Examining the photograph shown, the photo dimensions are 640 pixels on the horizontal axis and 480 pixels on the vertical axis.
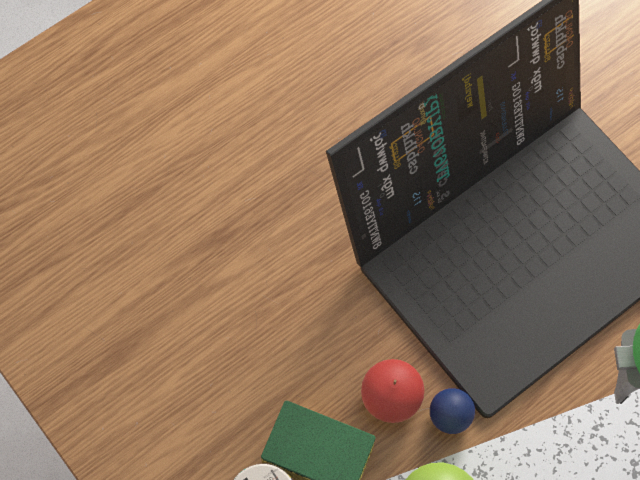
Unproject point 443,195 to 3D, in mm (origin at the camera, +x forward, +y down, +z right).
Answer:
(1320, -46, 129)

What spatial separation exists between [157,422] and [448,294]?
32.2cm

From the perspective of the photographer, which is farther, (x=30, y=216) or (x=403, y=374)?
(x=30, y=216)

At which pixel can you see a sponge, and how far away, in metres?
[316,446], 1.213 metres

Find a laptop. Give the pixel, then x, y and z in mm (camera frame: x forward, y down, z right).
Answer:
(496, 209), at (1335, -32, 186)

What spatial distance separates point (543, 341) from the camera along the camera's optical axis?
1.283 meters

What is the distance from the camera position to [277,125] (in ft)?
4.532

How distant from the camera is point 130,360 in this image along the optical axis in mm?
1284

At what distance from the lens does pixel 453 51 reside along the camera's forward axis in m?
1.416

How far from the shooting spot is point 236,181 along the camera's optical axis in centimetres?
135.7

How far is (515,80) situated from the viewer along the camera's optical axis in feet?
4.160

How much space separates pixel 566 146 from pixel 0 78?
2.052 feet

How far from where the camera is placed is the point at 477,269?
4.295 ft

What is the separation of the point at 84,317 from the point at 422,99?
1.360 feet

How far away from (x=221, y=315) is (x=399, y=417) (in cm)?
21.6

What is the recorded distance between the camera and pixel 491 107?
1.272 meters

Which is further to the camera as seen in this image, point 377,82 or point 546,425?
point 377,82

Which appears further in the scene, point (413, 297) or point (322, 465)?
point (413, 297)

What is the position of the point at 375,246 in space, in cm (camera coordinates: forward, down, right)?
(130.1, 0.7, 5.7)
